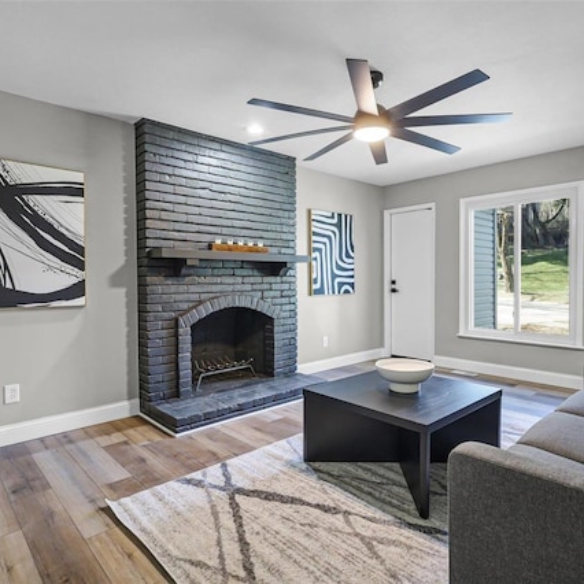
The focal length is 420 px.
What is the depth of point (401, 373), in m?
2.328
